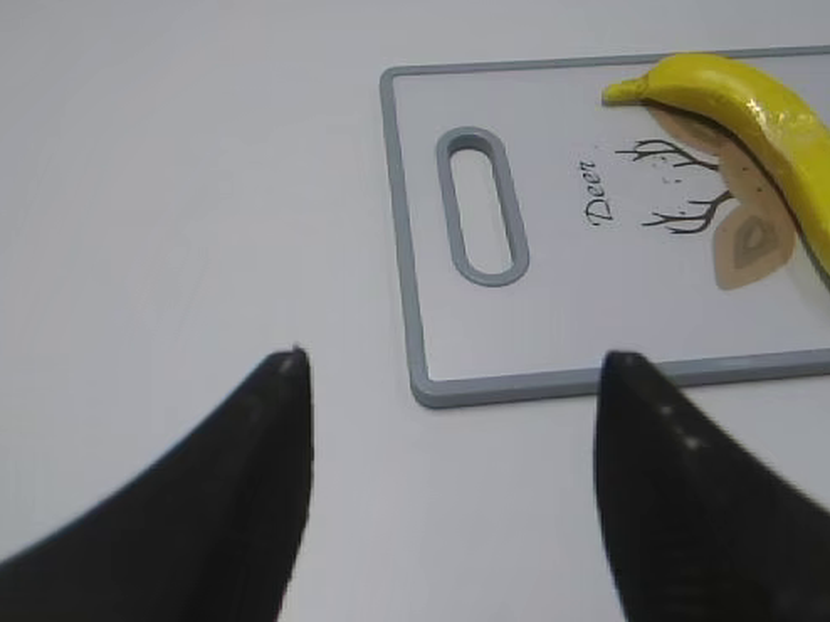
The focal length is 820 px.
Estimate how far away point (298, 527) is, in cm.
11.1
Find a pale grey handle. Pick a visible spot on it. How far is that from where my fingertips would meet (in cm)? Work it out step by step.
Where the fingertips would meet: pixel (452, 418), depth ~ 12.0 cm
Pale grey handle: pixel (469, 138), depth ~ 48.5 cm
Forward = object depth - fingertip depth = 48.5 - 12.0 = 36.5 cm
Right of the fingertips ~ 1.7 cm
Down from the fingertips ~ -6.6 cm
Distance = sqrt(forward**2 + right**2 + down**2) = sqrt(36.5**2 + 1.7**2 + (-6.6)**2) = 37.1 cm
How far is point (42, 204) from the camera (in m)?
0.452
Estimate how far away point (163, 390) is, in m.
0.380
